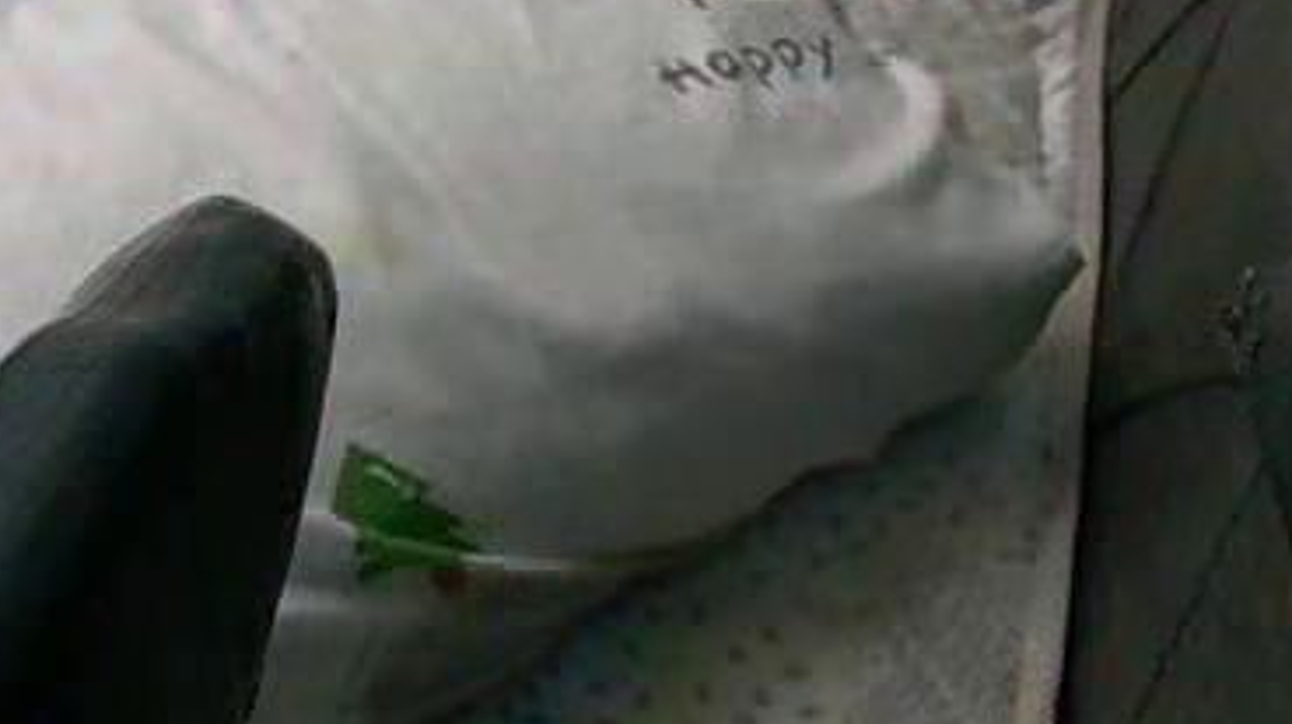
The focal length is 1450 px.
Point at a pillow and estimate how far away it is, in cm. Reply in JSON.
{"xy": [660, 236], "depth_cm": 43.6}
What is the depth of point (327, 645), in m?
0.346
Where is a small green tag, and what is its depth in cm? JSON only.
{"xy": [404, 529], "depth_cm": 36.1}
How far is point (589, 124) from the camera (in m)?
0.452
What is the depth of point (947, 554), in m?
0.532
